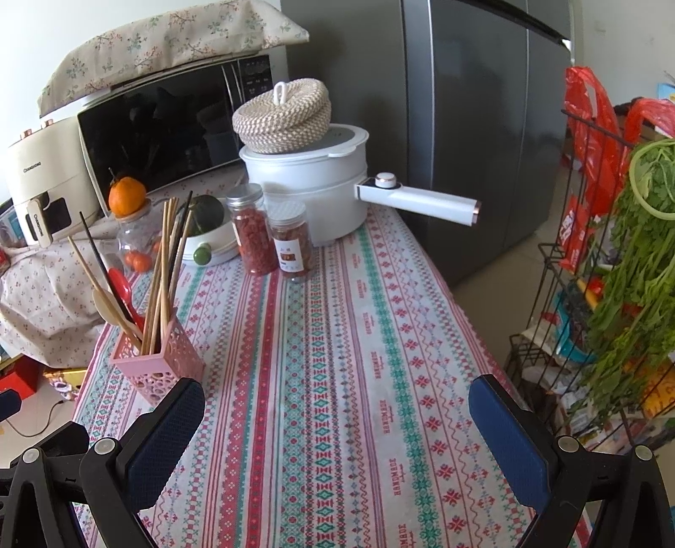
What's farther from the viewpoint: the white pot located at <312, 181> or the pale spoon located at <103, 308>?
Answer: white pot
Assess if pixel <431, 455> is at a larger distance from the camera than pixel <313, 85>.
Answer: no
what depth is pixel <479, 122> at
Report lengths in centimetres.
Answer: 59.6
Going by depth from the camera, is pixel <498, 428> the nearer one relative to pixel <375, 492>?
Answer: yes
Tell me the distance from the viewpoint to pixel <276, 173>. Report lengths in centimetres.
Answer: 47.0
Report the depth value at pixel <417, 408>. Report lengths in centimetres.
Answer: 31.2
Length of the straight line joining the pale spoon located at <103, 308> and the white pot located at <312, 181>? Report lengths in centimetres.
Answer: 35.7
